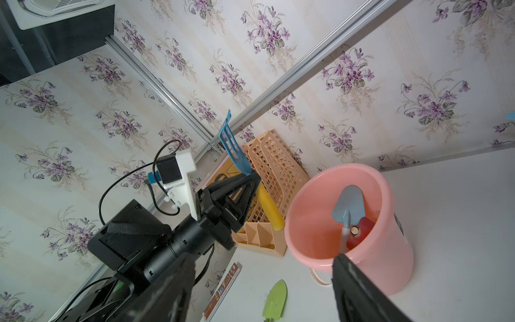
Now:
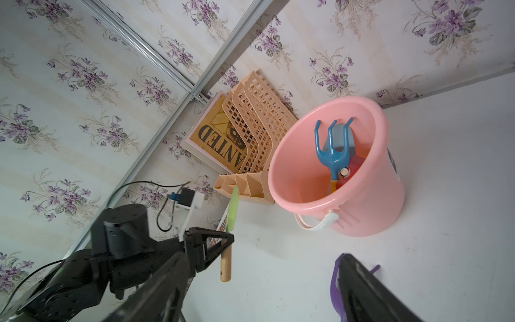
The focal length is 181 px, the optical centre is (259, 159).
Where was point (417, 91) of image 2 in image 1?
[414, 158]
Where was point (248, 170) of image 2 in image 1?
[258, 219]
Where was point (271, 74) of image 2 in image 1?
[283, 133]
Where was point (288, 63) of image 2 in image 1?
[299, 126]
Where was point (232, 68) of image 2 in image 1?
[249, 126]
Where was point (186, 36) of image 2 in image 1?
[214, 99]
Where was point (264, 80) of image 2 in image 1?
[277, 137]
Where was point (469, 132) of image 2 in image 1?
[465, 200]
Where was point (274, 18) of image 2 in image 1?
[290, 94]
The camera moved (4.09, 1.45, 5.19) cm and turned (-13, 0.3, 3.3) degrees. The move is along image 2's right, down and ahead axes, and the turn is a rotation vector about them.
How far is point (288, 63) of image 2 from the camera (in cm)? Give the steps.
Same point in image 1: (299, 126)
Lens distortion: small, but non-square pixels can throw off triangulation
Estimated depth ~ 54.9 cm
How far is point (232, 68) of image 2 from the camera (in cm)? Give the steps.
Same point in image 1: (249, 126)
Lens distortion: small, but non-square pixels can throw off triangulation
Estimated depth ~ 64.8 cm
